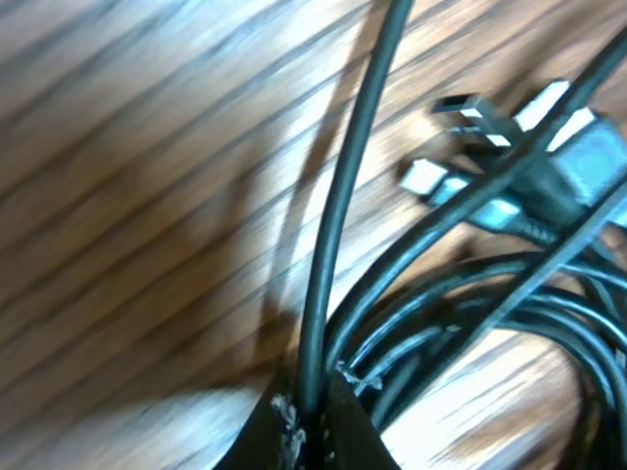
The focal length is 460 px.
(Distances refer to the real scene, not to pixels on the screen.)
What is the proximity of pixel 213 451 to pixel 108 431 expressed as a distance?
0.02 metres

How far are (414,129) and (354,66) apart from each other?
1.9cm

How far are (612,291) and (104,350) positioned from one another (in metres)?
0.13

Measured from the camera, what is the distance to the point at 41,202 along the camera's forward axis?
80 mm

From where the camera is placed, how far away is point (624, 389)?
125 mm

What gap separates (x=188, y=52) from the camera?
8.1 centimetres

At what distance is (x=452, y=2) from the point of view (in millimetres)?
94

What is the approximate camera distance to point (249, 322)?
0.10 m

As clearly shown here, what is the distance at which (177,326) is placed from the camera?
93 millimetres

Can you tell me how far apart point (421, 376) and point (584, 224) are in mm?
53

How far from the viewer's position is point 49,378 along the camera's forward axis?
87 mm

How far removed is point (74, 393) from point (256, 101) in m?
0.07

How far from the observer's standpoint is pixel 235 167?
89 mm

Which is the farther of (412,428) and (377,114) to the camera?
(412,428)

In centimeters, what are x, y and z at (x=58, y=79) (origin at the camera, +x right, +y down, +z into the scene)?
(-4.3, -2.6, 7.6)

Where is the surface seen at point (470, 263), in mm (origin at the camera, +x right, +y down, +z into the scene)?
(38, 7, 109)

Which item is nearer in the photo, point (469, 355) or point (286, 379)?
point (286, 379)

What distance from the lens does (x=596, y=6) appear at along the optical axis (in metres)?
0.11

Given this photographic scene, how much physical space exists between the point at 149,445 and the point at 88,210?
5.2cm

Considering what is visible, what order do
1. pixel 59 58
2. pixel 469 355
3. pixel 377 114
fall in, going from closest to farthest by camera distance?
pixel 59 58
pixel 377 114
pixel 469 355

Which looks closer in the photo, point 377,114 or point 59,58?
point 59,58

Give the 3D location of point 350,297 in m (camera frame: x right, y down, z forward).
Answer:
(0.008, 0.013, 0.096)

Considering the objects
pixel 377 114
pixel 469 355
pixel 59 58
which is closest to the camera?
pixel 59 58
